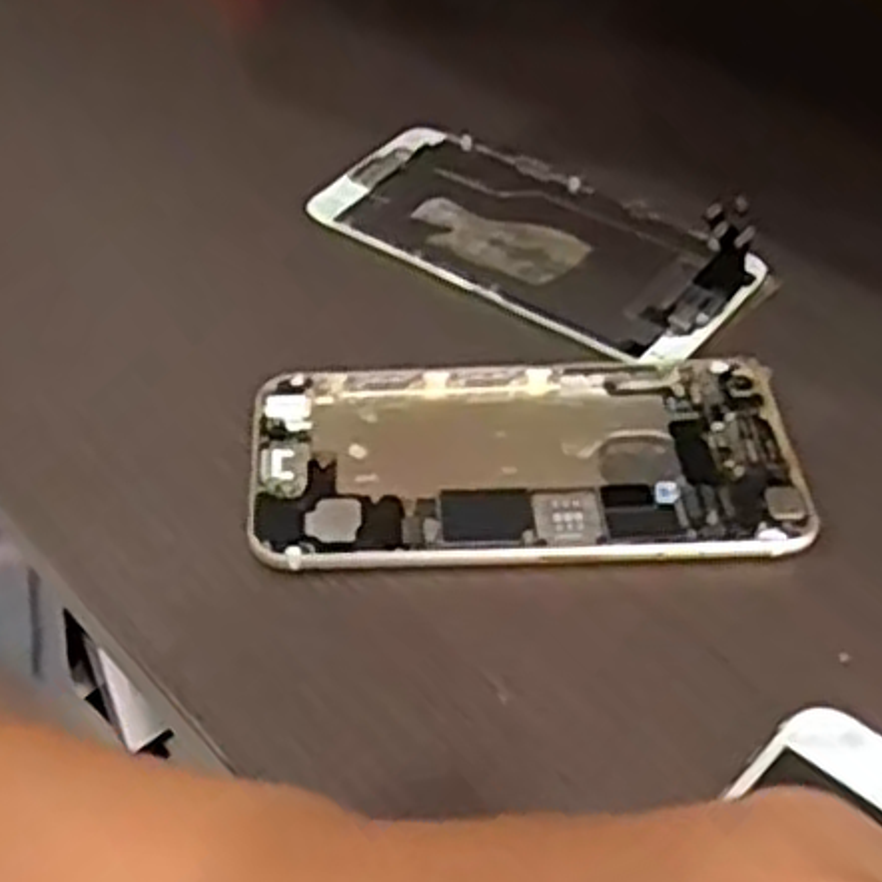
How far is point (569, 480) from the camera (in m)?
0.310
